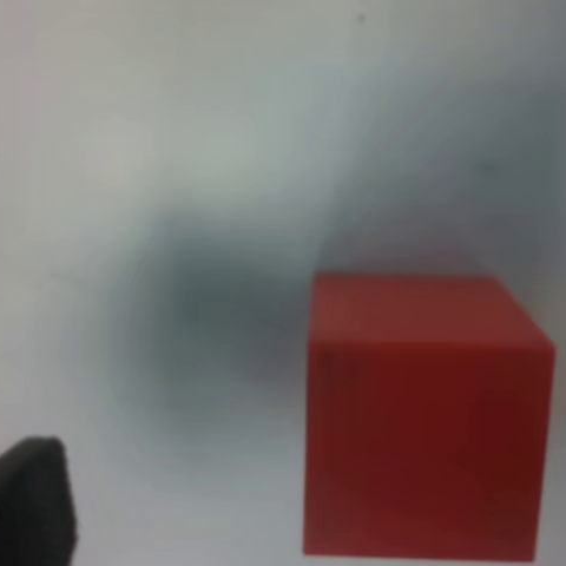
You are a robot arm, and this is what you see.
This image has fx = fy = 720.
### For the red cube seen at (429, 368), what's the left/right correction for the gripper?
right: 18 millimetres

